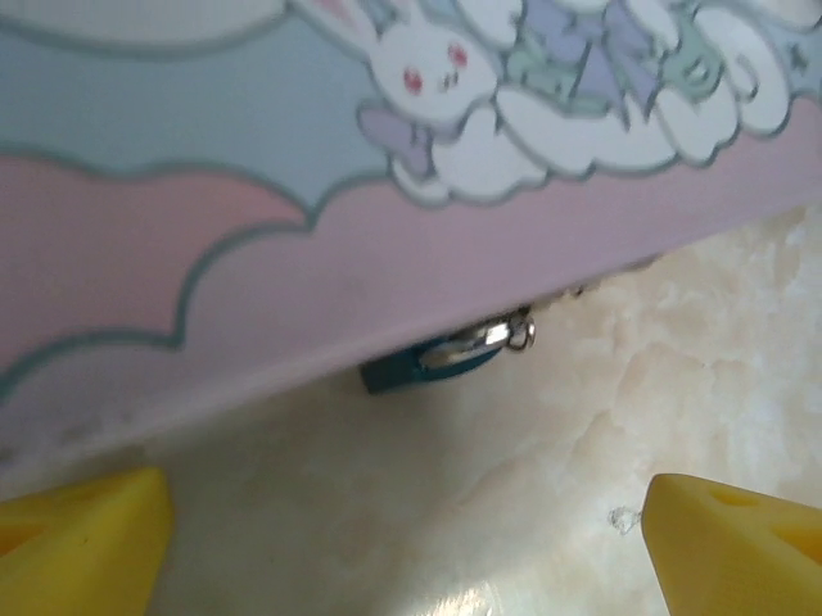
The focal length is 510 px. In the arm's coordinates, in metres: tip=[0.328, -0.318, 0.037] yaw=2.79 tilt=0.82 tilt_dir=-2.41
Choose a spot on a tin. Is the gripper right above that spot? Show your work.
Tin: pixel (257, 257)
Going straight down, the gripper lands at: (361, 486)
Gap right in the picture ≈ -0.038 m
Gap up in the picture ≈ 0.023 m
Picture right, in the arm's axes = (cos(yaw), sin(yaw)) = (cos(2.79), sin(2.79)) = (-0.939, 0.344)
Picture up, in the arm's axes = (-sin(yaw), cos(yaw)) = (-0.344, -0.939)
Move = gap right · picture right + gap up · picture up = -0.038 · (-0.939, 0.344) + 0.023 · (-0.344, -0.939) = (0.028, -0.035) m
Target = tip + move = (0.328, -0.318) + (0.028, -0.035) = (0.356, -0.353) m
Distance to move = √(0.028² + (-0.035)²) = 0.045 m
Lined up (within 0.02 m)? 0.045 ≥ 0.02, so no
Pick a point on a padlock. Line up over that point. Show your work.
Padlock: pixel (424, 363)
Going straight down, the gripper lands at: (361, 486)
Gap right in the picture ≈ 0.003 m
Gap up in the picture ≈ 0.024 m
Picture right, in the arm's axes = (cos(yaw), sin(yaw)) = (cos(2.79), sin(2.79)) = (-0.939, 0.344)
Picture up, in the arm's axes = (-sin(yaw), cos(yaw)) = (-0.344, -0.939)
Move = gap right · picture right + gap up · picture up = 0.003 · (-0.939, 0.344) + 0.024 · (-0.344, -0.939) = (-0.011, -0.022) m
Target = tip + move = (0.328, -0.318) + (-0.011, -0.022) = (0.317, -0.340) m
Distance to move = √((-0.011)² + (-0.022)²) = 0.025 m
Lined up already (within 0.02 m)? 0.025 ≥ 0.02, so no
